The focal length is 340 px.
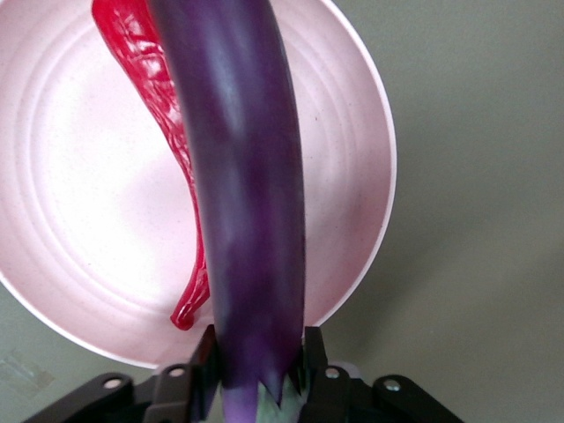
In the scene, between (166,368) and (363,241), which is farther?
(363,241)

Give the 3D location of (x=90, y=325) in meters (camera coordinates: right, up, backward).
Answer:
(-0.099, -0.056, -0.173)

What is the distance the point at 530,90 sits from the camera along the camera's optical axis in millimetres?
178

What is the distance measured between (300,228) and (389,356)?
0.128 m

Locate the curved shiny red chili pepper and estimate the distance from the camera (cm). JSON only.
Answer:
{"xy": [159, 115], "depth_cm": 16.4}

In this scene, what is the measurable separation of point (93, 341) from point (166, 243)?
59 millimetres

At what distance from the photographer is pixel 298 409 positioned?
13.1 centimetres

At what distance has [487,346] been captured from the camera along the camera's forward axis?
0.678 feet

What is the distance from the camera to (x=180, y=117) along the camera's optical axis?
0.162m

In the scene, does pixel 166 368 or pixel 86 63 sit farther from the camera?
pixel 86 63

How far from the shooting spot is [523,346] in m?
0.208

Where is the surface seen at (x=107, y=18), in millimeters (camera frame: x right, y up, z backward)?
(-77, 85, -146)

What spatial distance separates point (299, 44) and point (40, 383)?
0.239 m

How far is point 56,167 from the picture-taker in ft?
0.558

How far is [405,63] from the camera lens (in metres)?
0.173

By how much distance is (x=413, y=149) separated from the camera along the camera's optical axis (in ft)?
0.597

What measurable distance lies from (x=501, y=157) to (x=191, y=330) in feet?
0.636

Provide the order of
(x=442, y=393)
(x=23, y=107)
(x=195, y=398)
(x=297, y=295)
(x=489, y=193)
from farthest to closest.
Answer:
(x=442, y=393)
(x=489, y=193)
(x=23, y=107)
(x=297, y=295)
(x=195, y=398)
